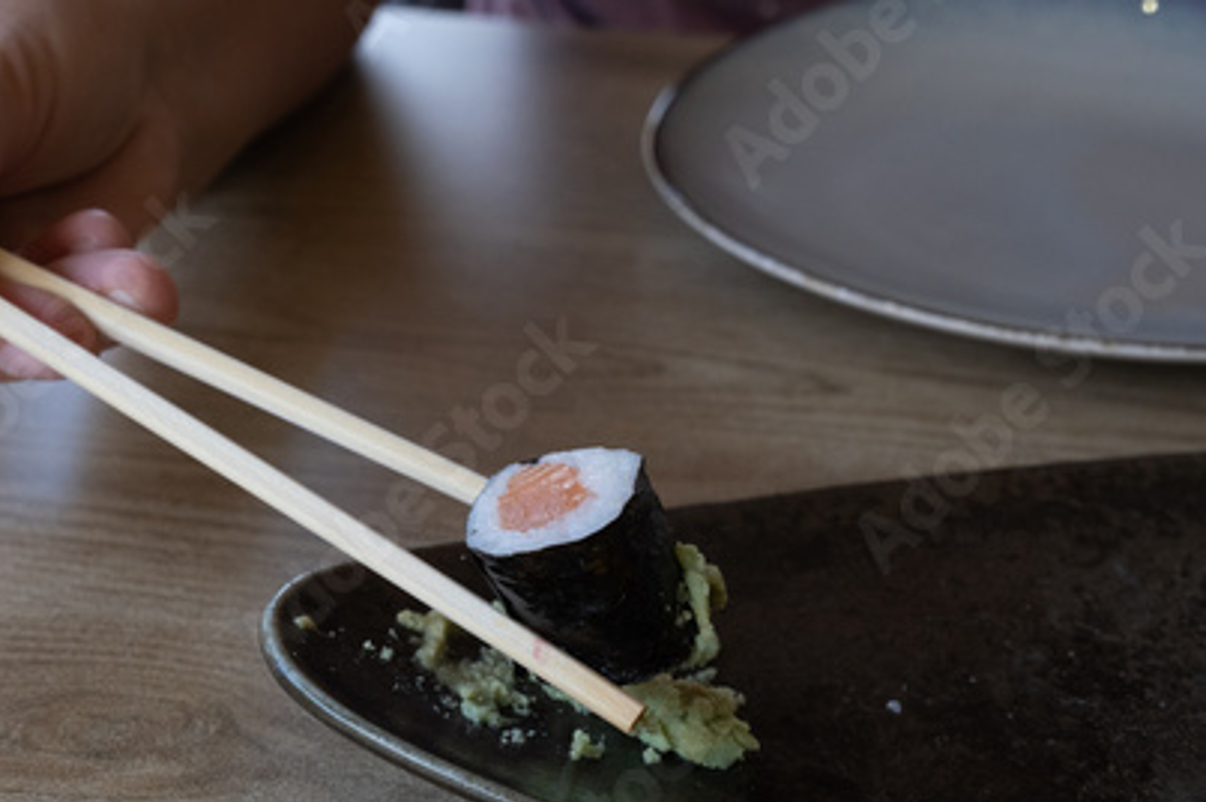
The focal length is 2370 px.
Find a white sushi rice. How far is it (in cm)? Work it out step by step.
Location: (564, 528)
Edges: (468, 540), (638, 468)
Span in pixels = √((638 − 468)² + (540 − 468)²) = 185 px
Real span ≈ 2.8 cm
Distance from the camera = focal length × real span ÷ span in pixels = 2370 × 2.8 ÷ 185 = 35.9 cm
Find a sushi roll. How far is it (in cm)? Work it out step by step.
Location: (588, 561)
Edges: (510, 468), (674, 665)
Span in pixels = √((674 − 510)² + (665 − 468)²) = 256 px
Real span ≈ 3.8 cm
Distance from the camera = focal length × real span ÷ span in pixels = 2370 × 3.8 ÷ 256 = 35.2 cm
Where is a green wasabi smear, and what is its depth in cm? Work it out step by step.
Location: (662, 695)
Edges: (417, 662), (743, 698)
Span in pixels = √((743 − 417)² + (698 − 662)²) = 328 px
Real span ≈ 5.0 cm
Distance from the camera = focal length × real span ÷ span in pixels = 2370 × 5.0 ÷ 328 = 36.1 cm
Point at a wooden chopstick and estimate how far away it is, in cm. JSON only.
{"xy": [201, 363], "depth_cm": 39.5}
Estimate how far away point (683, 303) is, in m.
0.501
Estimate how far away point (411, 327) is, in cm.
49.4
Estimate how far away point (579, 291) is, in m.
0.506
